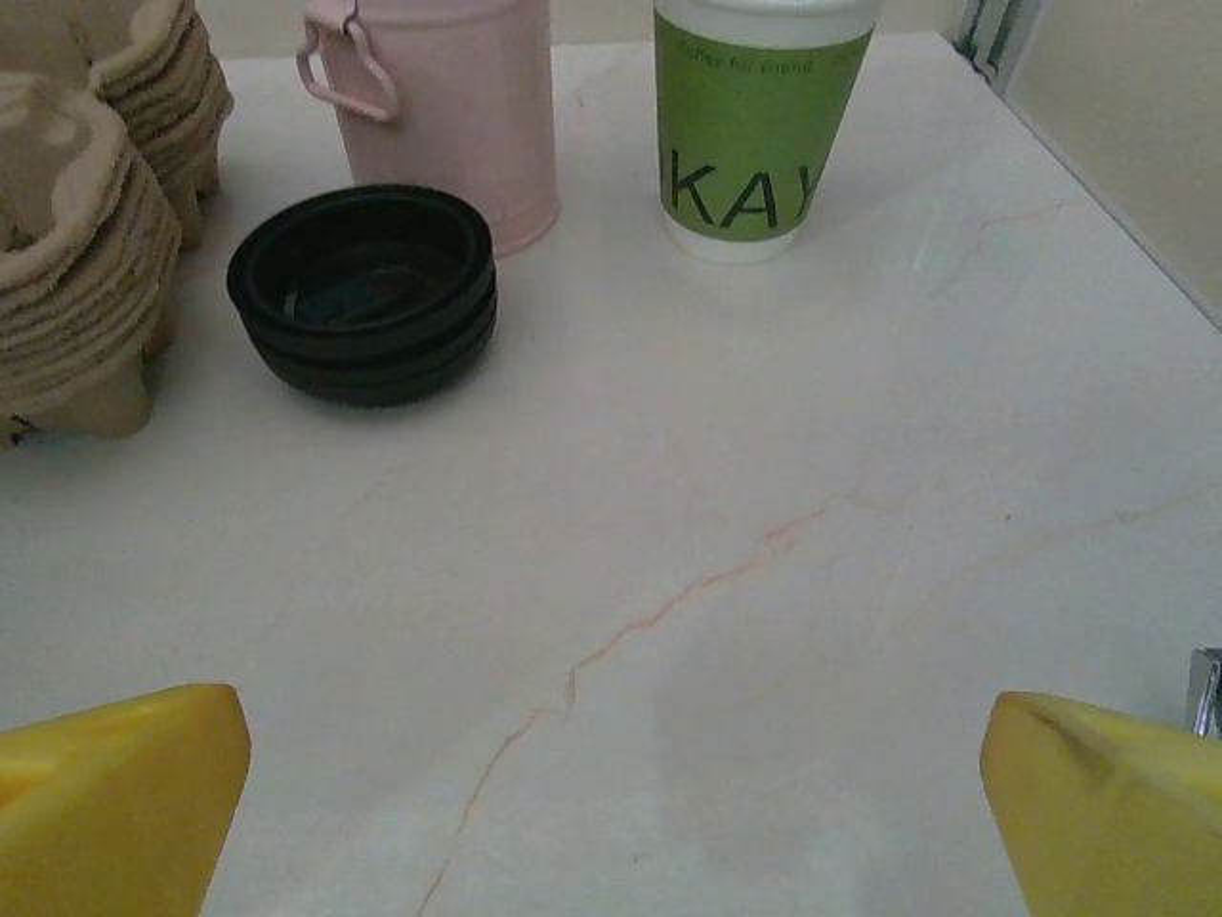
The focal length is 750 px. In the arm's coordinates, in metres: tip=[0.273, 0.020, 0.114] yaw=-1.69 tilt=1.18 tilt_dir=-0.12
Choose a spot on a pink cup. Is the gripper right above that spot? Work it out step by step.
Pink cup: pixel (443, 106)
Spot straight below the gripper: (610, 896)
Error right in the picture ≈ -0.063 m
Error up in the picture ≈ 0.238 m
Picture right, in the arm's axes = (cos(yaw), sin(yaw)) = (cos(-1.69), sin(-1.69)) = (-0.119, -0.993)
Picture up, in the arm's axes = (-sin(yaw), cos(yaw)) = (0.993, -0.119)
Move = error right × picture right + error up × picture up = -0.063 × (-0.119, -0.993) + 0.238 × (0.993, -0.119) = (0.244, 0.034) m
New position = tip + move = (0.273, 0.020) + (0.244, 0.034) = (0.517, 0.054) m
Distance to move = √(0.244² + 0.034²) = 0.246 m
Lined up (within 0.02 m)? 0.246 ≥ 0.02, so no
